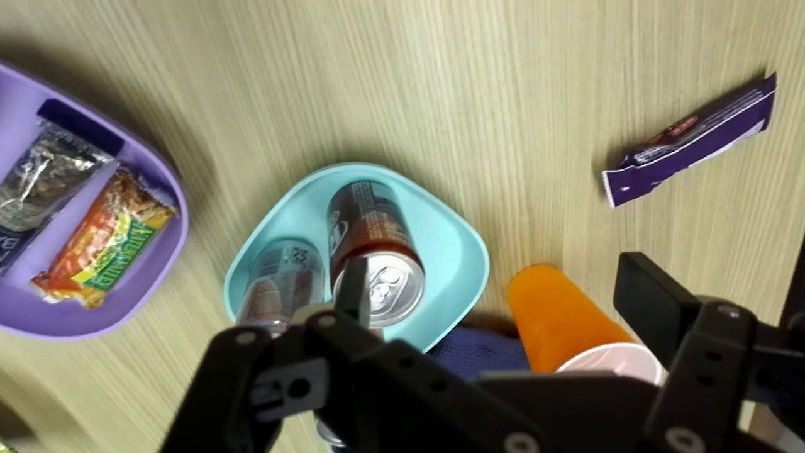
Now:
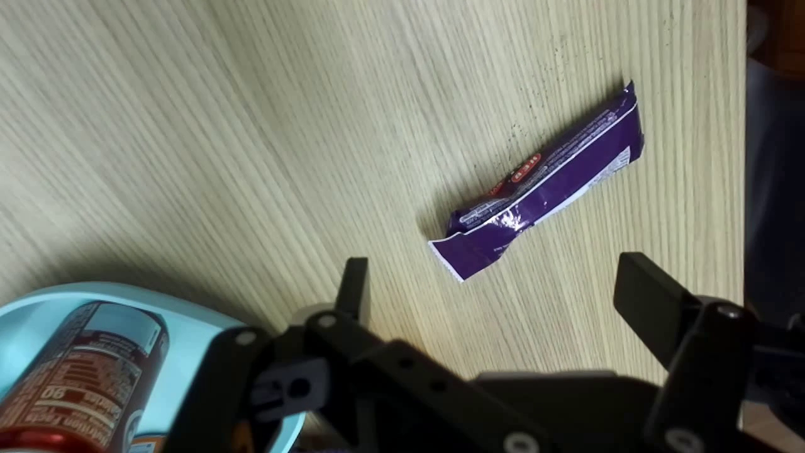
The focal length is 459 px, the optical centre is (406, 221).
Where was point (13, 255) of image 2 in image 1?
[316, 135]
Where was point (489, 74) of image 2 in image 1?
[678, 50]
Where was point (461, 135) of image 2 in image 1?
[644, 94]
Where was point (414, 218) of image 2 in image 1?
[590, 152]
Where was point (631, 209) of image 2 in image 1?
[740, 172]
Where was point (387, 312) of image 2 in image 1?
[546, 226]
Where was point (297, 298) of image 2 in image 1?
[489, 204]
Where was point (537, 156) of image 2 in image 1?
[694, 117]
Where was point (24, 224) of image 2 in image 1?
[332, 113]
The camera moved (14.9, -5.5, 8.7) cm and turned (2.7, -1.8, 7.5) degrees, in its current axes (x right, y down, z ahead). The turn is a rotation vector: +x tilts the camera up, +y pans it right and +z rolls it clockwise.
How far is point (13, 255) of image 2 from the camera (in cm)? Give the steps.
Match in image 1: (316, 135)
Lens distortion: small
Corrected for the turn = (316, 135) rotated by (-2.7, 1.8, -7.5) degrees = (323, 169)
Shift in x = 323 - 13 = 310 px
Pixels from centre = 323 - 406 = -83 px
Depth = (focal length * move right - pixels from centre * move ahead) / shift = (459 * 14.9 - (-83) * 8.7) / 310 = (6839.1 - (-722.1)) / 310 = 7561.2 / 310 = 24.4 cm
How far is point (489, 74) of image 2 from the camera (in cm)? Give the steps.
Match in image 1: (678, 50)
Lens distortion: small
Corrected for the turn = (678, 50) rotated by (-2.7, 1.8, -7.5) degrees = (669, 37)
Shift in x = 669 - 489 = 180 px
Pixels from centre = 669 - 406 = 263 px
Depth = (focal length * move right - pixels from centre * move ahead) / shift = (459 * 14.9 - 263 * 8.7) / 180 = (6839.1 - 2288.1) / 180 = 4551 / 180 = 25.3 cm
